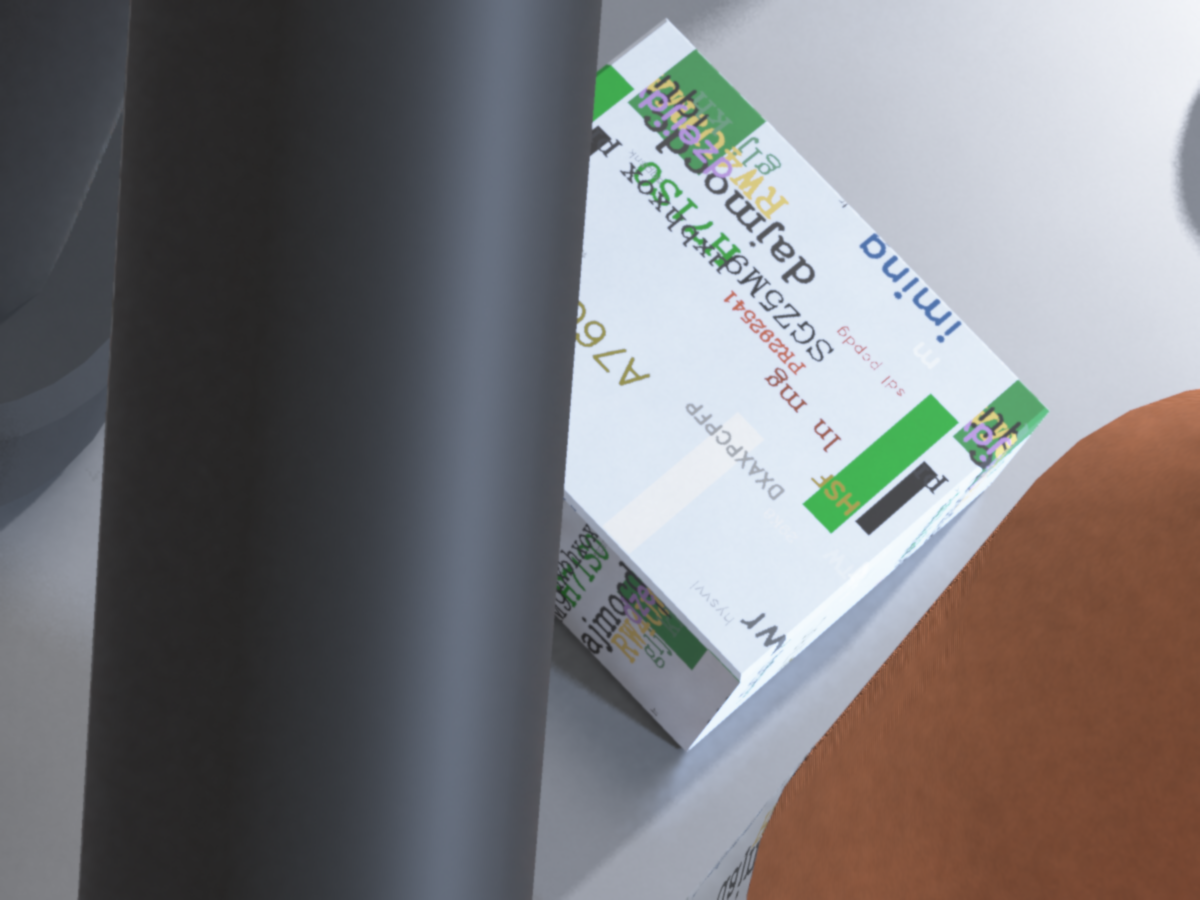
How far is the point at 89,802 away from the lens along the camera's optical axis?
531 millimetres

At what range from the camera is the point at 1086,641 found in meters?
0.563

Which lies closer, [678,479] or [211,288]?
[211,288]

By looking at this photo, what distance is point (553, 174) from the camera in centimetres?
51.2

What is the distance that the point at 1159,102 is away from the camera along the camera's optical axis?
90.3cm

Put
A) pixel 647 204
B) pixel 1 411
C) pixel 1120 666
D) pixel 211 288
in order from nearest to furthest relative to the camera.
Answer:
pixel 211 288
pixel 1120 666
pixel 1 411
pixel 647 204

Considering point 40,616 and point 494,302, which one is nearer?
point 494,302

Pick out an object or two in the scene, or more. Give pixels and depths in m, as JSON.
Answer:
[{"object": "box", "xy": [747, 397], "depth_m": 0.821}]

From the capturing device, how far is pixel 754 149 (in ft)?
2.758

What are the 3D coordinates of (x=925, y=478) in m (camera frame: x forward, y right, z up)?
(0.824, 0.050, -0.004)

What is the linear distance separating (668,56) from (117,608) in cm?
33.4

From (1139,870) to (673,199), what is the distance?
291mm

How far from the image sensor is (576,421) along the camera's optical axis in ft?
2.660

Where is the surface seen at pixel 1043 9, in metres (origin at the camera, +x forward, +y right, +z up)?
(0.904, 0.075, 0.074)

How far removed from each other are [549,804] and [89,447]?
0.089 metres

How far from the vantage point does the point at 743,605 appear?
80.5cm

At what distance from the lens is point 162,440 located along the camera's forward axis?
20.23 inches

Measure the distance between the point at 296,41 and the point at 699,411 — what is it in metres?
0.323
